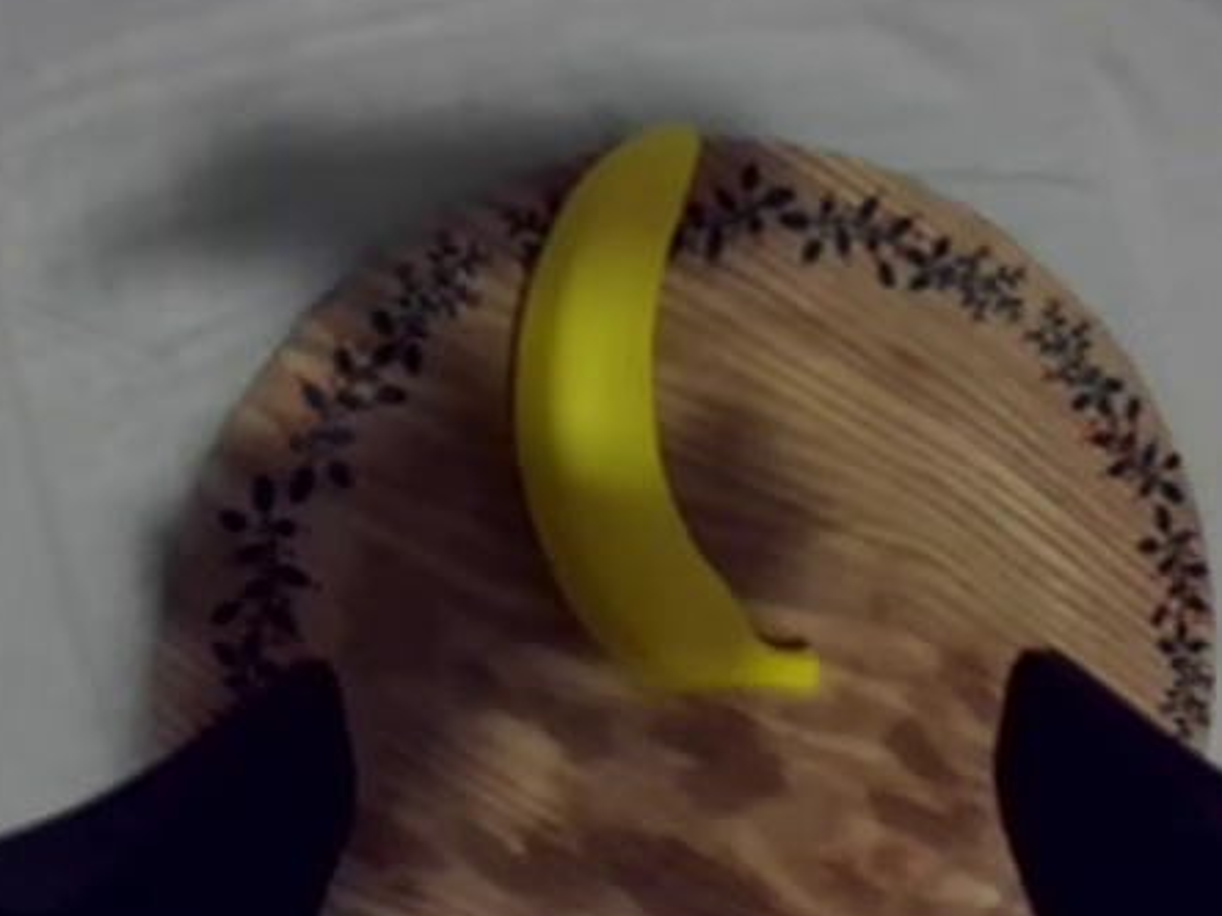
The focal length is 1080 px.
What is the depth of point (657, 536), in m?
0.241
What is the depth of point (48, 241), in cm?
23.1
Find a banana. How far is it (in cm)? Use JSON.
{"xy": [599, 462], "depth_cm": 23.5}
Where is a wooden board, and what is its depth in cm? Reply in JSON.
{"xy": [947, 517], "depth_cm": 29.5}
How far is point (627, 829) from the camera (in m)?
0.267
